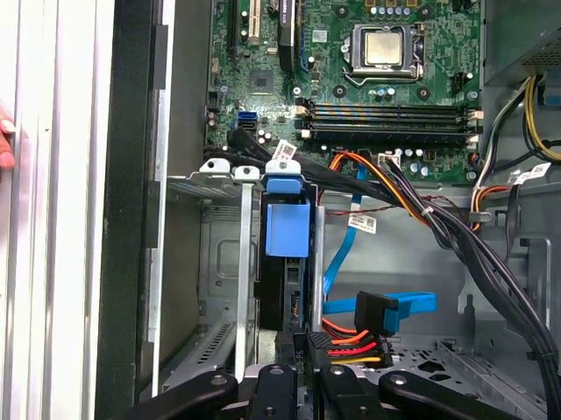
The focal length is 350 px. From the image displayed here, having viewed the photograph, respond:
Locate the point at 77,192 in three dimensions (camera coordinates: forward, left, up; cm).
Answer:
(34.4, 20.1, 2.2)

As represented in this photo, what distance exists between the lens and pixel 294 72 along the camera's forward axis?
0.977ft

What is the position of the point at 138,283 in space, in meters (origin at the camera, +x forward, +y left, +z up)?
(0.160, 0.065, -0.031)

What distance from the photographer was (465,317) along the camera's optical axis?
1.054 feet

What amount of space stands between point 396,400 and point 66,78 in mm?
404

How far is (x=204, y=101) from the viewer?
0.304 m

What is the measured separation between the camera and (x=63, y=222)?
344 millimetres

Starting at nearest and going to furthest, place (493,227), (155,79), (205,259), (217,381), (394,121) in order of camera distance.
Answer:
(217,381), (155,79), (493,227), (394,121), (205,259)

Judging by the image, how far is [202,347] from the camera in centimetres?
24.8

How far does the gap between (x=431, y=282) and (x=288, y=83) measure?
22.8 cm

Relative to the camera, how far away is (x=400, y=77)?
0.312 m

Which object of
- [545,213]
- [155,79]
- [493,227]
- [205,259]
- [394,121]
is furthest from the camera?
[205,259]

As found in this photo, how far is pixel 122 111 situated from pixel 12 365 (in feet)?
1.079

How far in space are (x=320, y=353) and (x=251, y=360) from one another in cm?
5.8

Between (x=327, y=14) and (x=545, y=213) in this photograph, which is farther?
(x=327, y=14)

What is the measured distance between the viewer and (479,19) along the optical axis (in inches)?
12.35

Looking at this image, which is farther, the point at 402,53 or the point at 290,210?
the point at 402,53

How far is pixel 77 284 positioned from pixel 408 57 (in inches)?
15.03

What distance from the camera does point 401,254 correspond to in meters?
0.327

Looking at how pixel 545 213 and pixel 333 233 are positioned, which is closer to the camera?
pixel 545 213

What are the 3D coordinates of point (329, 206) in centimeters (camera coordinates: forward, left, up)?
(31.9, -4.6, 0.8)

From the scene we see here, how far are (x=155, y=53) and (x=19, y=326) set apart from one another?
0.326 meters

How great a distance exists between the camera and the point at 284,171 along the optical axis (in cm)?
17.2
